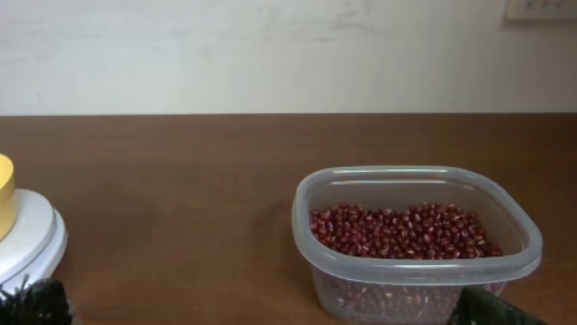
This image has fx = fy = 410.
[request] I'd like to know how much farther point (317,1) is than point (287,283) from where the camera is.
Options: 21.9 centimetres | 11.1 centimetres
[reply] 21.9 centimetres
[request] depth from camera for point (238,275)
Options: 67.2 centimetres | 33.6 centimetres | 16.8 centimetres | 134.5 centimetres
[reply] 33.6 centimetres
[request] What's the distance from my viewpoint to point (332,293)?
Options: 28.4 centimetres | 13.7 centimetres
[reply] 28.4 centimetres
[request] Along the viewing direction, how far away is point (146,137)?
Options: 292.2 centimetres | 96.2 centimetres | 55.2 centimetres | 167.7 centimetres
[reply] 55.2 centimetres
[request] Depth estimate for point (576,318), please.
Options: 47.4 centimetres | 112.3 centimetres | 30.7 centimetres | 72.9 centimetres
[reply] 30.7 centimetres
